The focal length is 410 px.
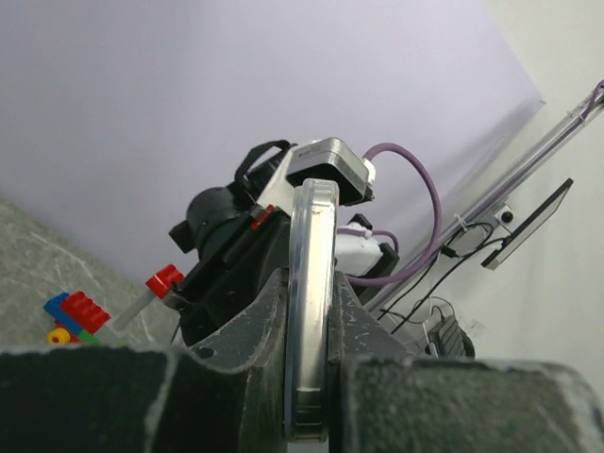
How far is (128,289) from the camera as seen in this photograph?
0.823 m

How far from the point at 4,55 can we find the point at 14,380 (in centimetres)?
89.1

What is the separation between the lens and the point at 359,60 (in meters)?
0.761

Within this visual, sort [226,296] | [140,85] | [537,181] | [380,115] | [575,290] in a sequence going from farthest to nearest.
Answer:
1. [575,290]
2. [537,181]
3. [380,115]
4. [140,85]
5. [226,296]

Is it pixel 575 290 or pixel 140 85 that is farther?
pixel 575 290

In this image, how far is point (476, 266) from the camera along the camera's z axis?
1.082m

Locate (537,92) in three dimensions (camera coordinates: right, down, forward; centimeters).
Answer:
(50.8, -29.1, 83.9)

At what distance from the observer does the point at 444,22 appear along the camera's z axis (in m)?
0.750

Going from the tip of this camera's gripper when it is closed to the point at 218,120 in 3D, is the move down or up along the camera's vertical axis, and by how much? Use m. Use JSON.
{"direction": "up", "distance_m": 0.217}

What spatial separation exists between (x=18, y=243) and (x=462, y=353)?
0.896 metres

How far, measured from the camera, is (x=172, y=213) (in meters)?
0.841

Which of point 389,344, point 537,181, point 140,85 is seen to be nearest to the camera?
point 389,344

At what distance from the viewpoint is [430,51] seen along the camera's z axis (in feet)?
2.517

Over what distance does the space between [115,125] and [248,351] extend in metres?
0.799

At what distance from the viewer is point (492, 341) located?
3.950 feet

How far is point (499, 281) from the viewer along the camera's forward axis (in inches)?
43.89

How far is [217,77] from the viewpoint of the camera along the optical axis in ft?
2.457

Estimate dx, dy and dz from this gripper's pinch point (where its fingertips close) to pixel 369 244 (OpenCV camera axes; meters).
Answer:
(0.083, 0.006, 0.376)

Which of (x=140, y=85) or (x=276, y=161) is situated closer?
(x=276, y=161)

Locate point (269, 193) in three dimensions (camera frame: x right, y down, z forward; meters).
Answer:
(-0.025, -0.026, 0.330)

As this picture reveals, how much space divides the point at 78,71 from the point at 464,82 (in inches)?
28.29

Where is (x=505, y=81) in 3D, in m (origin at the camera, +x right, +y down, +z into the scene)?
(0.420, -0.299, 0.808)

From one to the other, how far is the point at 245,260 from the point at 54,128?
676 mm

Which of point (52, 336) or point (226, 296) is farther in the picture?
point (52, 336)

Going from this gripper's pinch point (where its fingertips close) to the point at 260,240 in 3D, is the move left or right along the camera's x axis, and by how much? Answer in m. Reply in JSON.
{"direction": "left", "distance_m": 0.032}

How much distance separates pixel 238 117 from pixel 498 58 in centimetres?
53.0

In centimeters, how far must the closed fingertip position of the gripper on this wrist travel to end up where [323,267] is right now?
4.1
